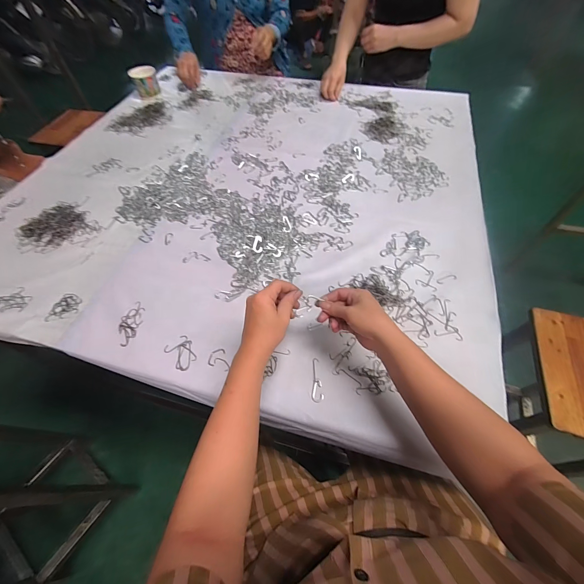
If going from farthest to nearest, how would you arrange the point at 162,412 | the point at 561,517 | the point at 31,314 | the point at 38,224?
1. the point at 162,412
2. the point at 38,224
3. the point at 31,314
4. the point at 561,517

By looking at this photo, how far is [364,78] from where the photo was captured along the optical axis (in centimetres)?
113.4

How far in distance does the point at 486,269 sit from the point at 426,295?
0.478 feet

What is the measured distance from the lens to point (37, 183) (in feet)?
2.588

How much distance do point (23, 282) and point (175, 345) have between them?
1.267 feet

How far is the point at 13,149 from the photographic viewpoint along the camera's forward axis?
0.879 m

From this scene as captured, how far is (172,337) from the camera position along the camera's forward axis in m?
0.521

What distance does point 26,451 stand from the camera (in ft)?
3.116

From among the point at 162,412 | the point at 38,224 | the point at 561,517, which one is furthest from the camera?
the point at 162,412

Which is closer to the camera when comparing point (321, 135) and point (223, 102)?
point (321, 135)

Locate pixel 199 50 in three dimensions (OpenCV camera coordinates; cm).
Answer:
(-39.1, -101.8, 119.1)

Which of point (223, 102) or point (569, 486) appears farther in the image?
point (223, 102)

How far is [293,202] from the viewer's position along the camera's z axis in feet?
2.368

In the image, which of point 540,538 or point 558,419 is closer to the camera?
point 540,538

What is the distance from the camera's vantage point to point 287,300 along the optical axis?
415mm

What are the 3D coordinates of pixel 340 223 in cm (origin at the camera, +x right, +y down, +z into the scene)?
(11.6, -16.5, 67.7)

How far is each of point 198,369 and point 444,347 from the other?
43.1cm

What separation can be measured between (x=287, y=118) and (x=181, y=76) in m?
0.453

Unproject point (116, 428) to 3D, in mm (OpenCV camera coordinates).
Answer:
(-678, 527, 1093)

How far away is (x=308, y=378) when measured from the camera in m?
0.475

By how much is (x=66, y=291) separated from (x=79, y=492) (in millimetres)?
910

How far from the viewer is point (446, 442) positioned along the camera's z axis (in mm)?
321

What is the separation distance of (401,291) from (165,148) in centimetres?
80.6
